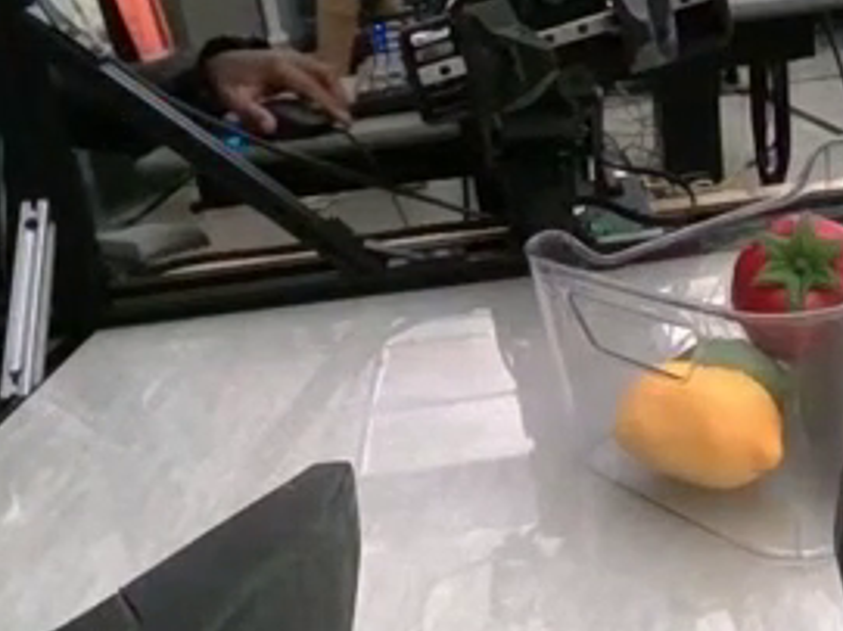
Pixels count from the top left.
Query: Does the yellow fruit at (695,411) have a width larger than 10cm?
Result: no
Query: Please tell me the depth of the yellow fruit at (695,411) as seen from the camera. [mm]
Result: 407
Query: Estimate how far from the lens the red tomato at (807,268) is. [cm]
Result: 41.5
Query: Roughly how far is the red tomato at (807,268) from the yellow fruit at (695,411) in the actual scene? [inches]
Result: 3.0
